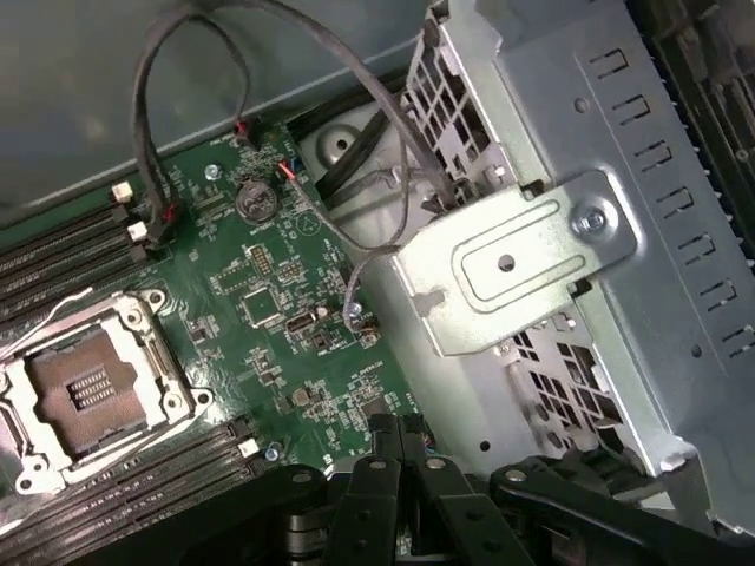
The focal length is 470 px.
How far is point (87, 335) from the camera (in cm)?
22.7
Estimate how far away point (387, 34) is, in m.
0.226
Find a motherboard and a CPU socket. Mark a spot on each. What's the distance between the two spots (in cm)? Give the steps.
Motherboard: pixel (240, 295), depth ≈ 23.7 cm
CPU socket: pixel (96, 389), depth ≈ 22.8 cm
Offset in the image plane ≈ 8.4 cm
Depth offset = 23.7 - 22.8 = 0.9 cm
Straight-line distance = √(offset in the image plane² + depth offset²) = √(8.4² + 0.9²) = 8.4 cm
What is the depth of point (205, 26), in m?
0.158
